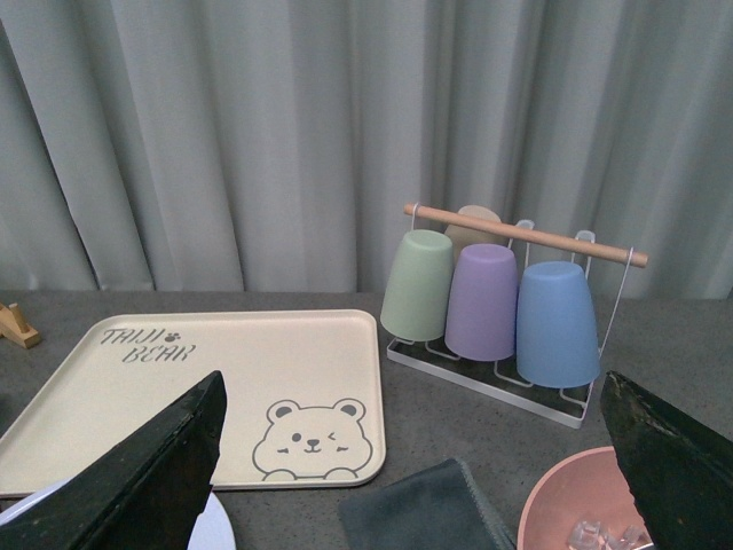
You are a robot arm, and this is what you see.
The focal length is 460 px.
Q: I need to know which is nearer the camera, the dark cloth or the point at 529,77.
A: dark cloth
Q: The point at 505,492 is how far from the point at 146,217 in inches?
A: 23.1
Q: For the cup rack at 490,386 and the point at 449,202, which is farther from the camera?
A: point at 449,202
